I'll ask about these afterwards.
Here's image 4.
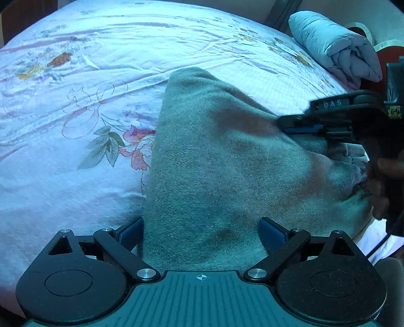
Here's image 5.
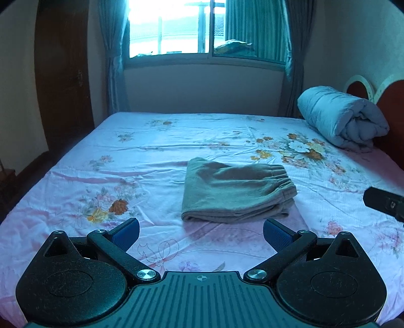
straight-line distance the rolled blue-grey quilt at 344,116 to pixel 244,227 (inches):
32.9
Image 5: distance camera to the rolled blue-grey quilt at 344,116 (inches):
29.6
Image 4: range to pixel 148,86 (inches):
9.6
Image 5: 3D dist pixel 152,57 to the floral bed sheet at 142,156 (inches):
49.2
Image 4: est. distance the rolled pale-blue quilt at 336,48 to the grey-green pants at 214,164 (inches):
39.5
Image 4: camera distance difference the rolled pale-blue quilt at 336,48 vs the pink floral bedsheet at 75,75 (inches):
14.1
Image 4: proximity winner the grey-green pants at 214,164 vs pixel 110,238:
pixel 110,238
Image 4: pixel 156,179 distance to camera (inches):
5.3
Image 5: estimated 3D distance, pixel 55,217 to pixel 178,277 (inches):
22.7
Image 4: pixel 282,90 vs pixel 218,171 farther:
pixel 282,90
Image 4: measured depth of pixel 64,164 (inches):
5.9
